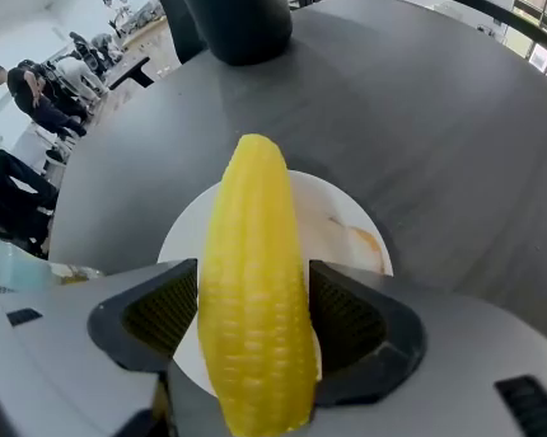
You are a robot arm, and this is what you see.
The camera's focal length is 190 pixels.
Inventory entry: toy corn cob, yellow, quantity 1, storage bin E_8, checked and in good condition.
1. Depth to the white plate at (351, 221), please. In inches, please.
about 4.9 inches
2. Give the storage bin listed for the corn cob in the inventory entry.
Bin E_8
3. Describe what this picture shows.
A gripper holds a yellow corn cob above a white plate on a dark grey table, with people in the background of a bright room.
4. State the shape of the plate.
The plate is round.
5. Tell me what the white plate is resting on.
The white plate is on the dark grey table.
